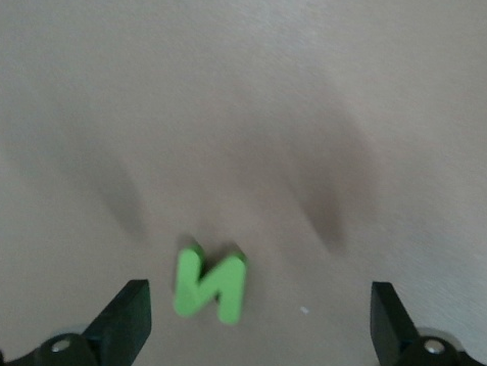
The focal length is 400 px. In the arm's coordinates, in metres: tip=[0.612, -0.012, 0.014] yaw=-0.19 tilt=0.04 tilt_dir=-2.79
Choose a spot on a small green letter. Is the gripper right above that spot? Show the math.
Small green letter: at (224, 283)
Spot straight below the gripper: (264, 284)
Gap right in the image: about -0.017 m
Gap up in the image: about 0.004 m
Image right, in the arm's axes = (cos(yaw), sin(yaw)) = (cos(-0.19), sin(-0.19)) = (0.982, -0.189)
Image up, in the arm's axes = (-sin(yaw), cos(yaw)) = (0.189, 0.982)
Move = gap right * image right + gap up * image up = -0.017 * (0.982, -0.189) + 0.004 * (0.189, 0.982) = (-0.016, 0.007) m
New position = tip + move = (0.612, -0.012) + (-0.016, 0.007) = (0.596, -0.005) m
Length of the move = sqrt((-0.016)^2 + 0.007^2) = 0.017 m
Lined up (within 0.02 m)? 0.017 < 0.02, so yes
